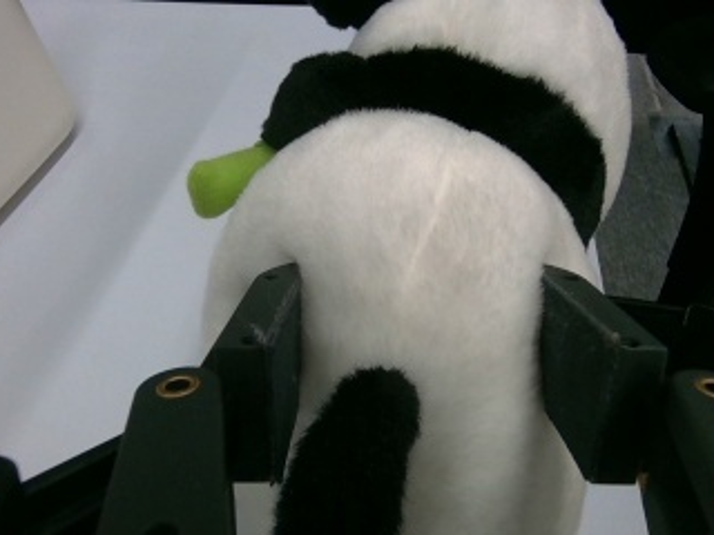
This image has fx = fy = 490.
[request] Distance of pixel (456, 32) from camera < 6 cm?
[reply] nope
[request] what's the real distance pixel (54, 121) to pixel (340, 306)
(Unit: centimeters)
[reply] 29.7 cm
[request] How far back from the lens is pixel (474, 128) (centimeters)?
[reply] 11.5 cm
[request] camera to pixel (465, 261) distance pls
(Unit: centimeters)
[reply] 8.7 cm
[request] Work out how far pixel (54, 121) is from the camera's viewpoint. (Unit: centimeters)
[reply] 30.5 cm
